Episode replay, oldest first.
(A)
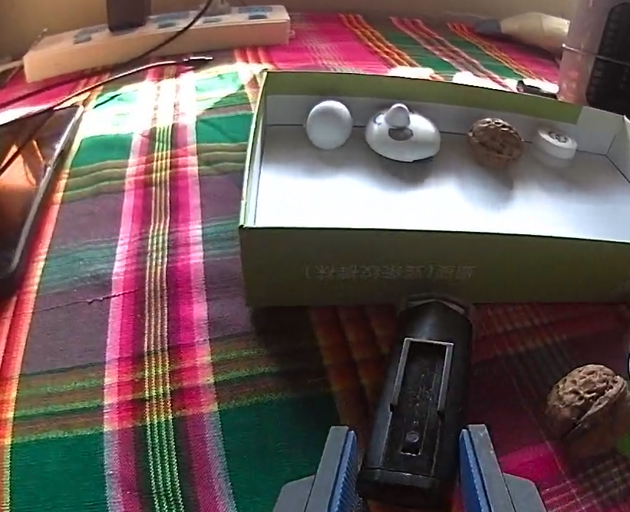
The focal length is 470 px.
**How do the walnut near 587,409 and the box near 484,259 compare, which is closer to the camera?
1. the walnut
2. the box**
1.

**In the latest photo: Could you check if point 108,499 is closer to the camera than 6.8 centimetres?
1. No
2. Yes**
1.

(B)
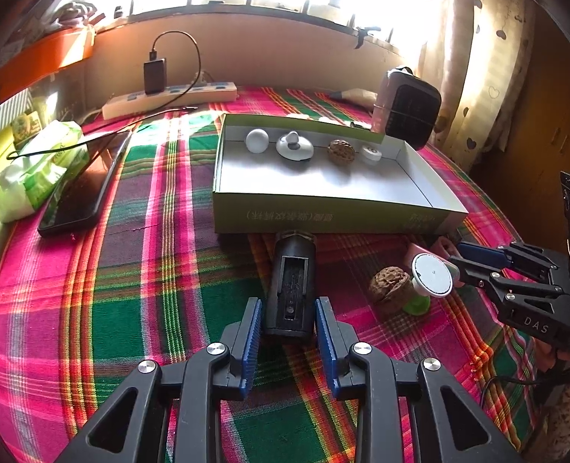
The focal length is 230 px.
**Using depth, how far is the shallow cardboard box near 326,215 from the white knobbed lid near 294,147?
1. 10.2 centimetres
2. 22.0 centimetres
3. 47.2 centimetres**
1.

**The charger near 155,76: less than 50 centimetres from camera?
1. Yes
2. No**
1.

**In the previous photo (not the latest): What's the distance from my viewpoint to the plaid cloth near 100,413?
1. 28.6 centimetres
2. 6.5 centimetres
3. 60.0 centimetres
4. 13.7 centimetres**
4.

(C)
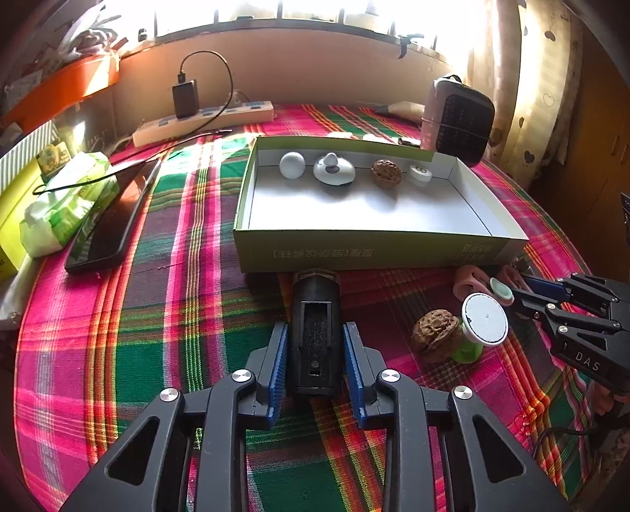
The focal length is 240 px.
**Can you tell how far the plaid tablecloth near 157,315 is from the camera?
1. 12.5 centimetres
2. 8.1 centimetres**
1.

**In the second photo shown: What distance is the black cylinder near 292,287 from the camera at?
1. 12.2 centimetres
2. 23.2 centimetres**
1.

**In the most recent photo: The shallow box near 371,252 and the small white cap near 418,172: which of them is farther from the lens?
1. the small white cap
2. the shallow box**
1.

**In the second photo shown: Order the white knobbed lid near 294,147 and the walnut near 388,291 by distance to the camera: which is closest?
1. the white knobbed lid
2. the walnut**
2.

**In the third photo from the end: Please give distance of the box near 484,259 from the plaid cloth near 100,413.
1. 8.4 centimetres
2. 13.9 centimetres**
2.

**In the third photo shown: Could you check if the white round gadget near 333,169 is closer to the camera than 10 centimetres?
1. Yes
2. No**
2.

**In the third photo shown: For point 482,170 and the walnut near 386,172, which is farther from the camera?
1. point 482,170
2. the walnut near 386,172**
1.

